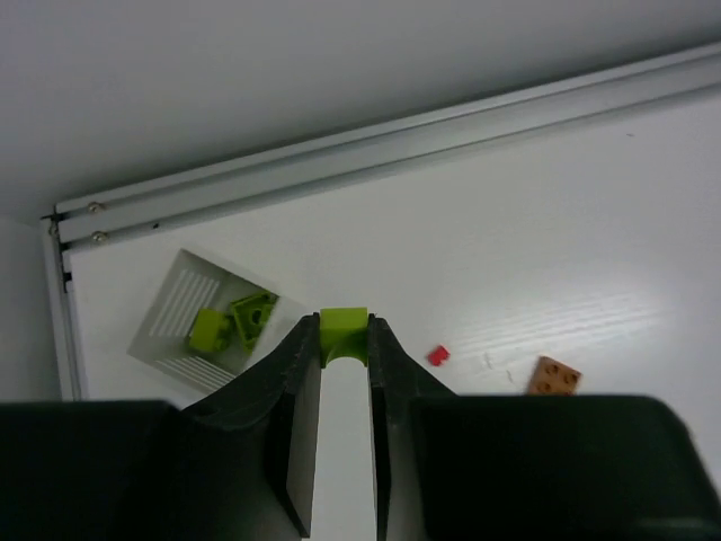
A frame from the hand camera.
> As seen in the photo, which lies farther from the camera: the white basket located at 169,306 or the orange-brown plate located at 553,375?
The orange-brown plate
> Compare the aluminium rail located at 394,125 with the yellow-green brick located at 344,327: which one is closer to the camera?
The yellow-green brick
> how much further is point 35,293 than the tiny red lego located at 439,356 from the cam
Roughly is fine. Don't use digits.
Twelve centimetres
